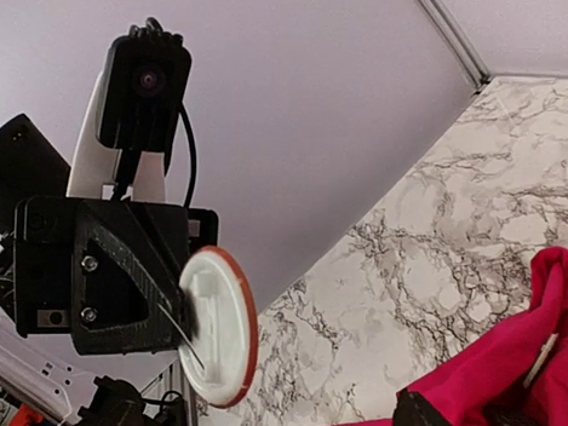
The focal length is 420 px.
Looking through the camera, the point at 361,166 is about 68.4 centimeters away.
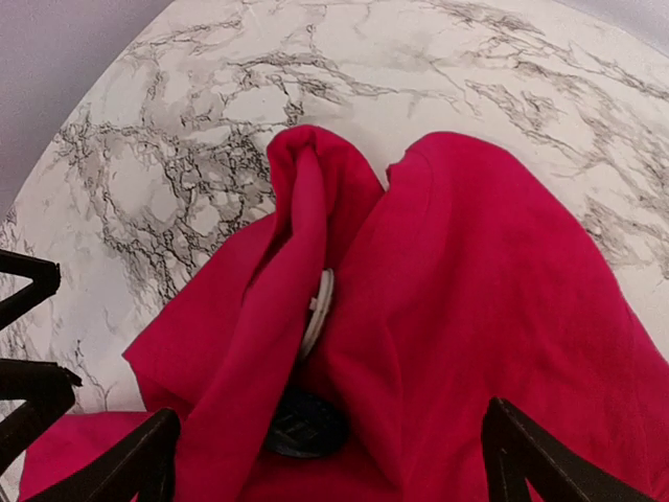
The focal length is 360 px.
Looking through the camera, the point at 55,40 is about 32.9 centimeters away.
